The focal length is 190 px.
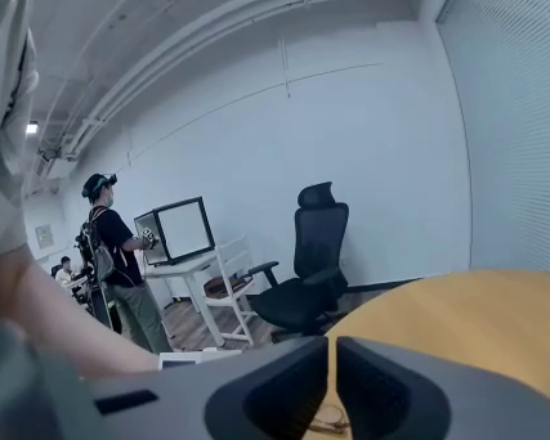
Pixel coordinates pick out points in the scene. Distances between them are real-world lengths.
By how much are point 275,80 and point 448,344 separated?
2223mm

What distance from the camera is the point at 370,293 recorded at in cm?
165.9

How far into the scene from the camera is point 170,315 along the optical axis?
2.363 metres

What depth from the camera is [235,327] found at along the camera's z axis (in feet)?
5.876

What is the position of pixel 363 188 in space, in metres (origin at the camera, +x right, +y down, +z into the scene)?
(0.760, -0.293, 1.575)

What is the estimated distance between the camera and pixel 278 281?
80.87 inches

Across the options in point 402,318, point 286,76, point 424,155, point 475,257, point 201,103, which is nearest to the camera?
point 402,318

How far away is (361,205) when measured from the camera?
1608mm

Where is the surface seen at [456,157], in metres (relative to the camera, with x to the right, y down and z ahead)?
(1.448, -0.581, 1.138)

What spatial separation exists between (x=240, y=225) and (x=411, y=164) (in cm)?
176.1

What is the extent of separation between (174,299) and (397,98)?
364.9 cm

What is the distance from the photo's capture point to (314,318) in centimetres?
105.4

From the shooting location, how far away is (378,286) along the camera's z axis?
5.401 feet

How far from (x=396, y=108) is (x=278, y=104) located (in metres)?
1.056

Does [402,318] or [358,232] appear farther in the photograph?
[358,232]

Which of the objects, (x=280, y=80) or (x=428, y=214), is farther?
(x=280, y=80)

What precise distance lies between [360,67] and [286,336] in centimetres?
239.3

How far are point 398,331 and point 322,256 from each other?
0.994 meters

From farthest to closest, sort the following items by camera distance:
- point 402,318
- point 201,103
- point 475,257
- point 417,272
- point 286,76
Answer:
point 201,103, point 286,76, point 417,272, point 475,257, point 402,318

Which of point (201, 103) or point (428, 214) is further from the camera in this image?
point (201, 103)

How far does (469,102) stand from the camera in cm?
81.5

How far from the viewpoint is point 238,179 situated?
202.3 centimetres

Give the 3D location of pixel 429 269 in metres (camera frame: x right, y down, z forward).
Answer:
(1.451, 0.462, 1.427)
